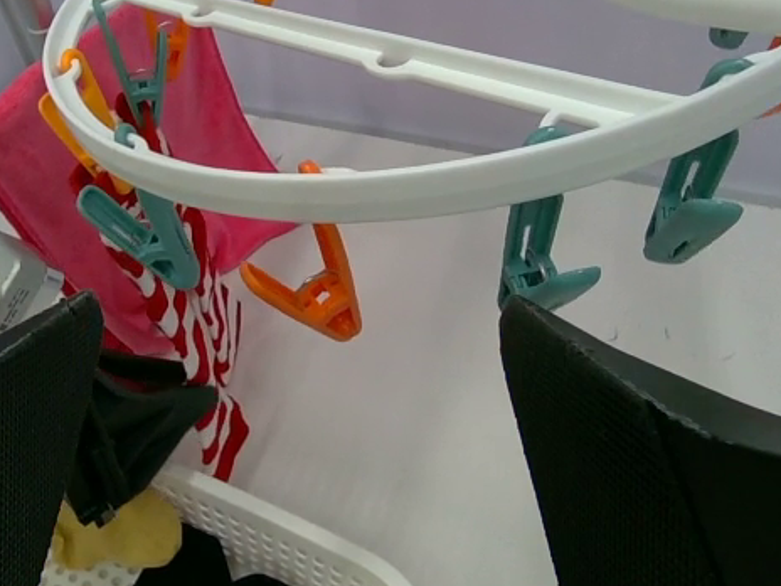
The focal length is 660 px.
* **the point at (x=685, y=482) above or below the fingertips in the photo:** below
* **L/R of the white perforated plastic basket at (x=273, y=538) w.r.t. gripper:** left
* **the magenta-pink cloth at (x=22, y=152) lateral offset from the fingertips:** left: 182mm
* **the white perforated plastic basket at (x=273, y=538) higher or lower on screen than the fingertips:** lower
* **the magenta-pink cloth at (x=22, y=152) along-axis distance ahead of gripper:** 226mm
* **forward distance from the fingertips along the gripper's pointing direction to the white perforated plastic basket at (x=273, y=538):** 28mm
